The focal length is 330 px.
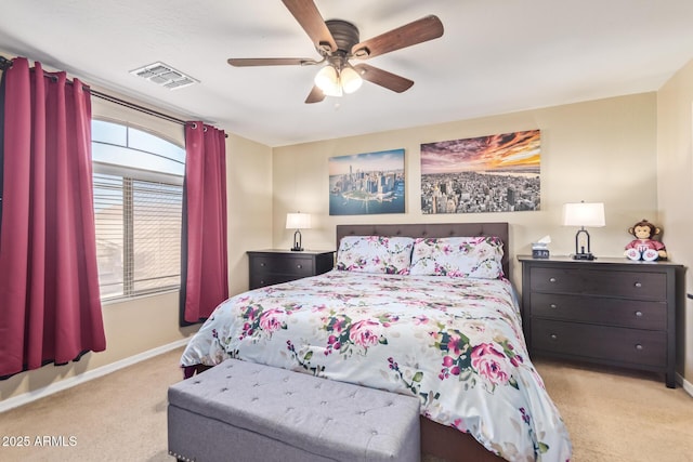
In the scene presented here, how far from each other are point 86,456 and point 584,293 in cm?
345

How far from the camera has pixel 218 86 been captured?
269 cm

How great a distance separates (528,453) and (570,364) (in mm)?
1978

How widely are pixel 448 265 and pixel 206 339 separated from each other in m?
2.11

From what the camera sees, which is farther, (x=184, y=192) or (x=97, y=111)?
(x=184, y=192)

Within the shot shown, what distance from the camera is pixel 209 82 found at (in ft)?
8.63

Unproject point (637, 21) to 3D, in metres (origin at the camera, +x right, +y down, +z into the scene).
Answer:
(1.67, -1.20, 1.87)

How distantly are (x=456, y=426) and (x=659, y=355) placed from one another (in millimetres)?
2142

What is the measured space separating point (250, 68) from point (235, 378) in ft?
6.83

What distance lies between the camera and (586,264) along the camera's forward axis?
261 centimetres

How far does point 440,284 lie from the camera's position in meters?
2.59

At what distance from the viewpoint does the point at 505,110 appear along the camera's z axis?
3.28 m

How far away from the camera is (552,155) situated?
3158 millimetres

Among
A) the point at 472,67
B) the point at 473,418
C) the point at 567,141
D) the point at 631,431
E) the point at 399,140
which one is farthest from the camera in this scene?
the point at 399,140

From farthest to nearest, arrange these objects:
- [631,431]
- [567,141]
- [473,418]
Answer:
[567,141] → [631,431] → [473,418]

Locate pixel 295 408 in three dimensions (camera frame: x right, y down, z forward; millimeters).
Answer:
(-212, 732, 1343)

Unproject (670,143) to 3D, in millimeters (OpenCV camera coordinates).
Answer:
(2570, -695, 2582)

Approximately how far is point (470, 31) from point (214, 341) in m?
2.46

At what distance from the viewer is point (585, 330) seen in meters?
2.62

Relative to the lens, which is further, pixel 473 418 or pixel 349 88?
pixel 349 88

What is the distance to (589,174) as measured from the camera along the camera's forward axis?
303 cm

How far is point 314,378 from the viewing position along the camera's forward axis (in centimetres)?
161

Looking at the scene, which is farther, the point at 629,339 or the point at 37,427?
the point at 629,339
